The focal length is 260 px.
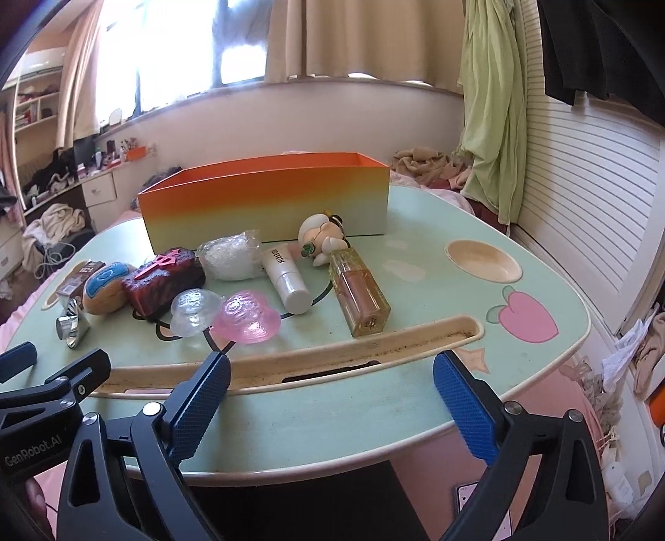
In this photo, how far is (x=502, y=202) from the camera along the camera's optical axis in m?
0.642

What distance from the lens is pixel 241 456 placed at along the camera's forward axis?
80mm

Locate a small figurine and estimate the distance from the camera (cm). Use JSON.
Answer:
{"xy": [322, 237], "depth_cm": 18.5}

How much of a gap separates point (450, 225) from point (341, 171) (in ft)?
0.503

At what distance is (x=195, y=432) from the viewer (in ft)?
0.224

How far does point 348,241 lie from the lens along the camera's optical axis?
0.776 feet

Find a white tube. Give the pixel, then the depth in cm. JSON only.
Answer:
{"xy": [287, 277], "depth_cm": 15.4}

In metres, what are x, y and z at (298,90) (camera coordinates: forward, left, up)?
(1.038, 0.174, 0.992)

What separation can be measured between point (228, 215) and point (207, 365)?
0.521ft

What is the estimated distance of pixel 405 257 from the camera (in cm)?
21.1

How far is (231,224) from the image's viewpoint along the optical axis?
0.217 meters

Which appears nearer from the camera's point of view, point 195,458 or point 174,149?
point 195,458

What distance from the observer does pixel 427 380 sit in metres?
0.111

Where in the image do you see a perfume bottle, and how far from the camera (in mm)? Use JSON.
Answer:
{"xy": [362, 296], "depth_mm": 141}

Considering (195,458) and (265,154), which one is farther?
(265,154)

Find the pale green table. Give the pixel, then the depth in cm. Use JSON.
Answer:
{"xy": [416, 420], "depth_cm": 9.4}

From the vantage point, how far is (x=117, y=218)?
1058mm

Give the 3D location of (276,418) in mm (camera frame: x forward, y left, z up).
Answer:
(96, 24, -58)

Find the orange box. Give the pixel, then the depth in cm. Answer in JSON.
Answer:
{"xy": [266, 196], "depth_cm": 20.8}

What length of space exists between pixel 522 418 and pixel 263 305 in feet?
0.433

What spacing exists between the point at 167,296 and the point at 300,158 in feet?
0.797

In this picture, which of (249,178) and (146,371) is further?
(249,178)
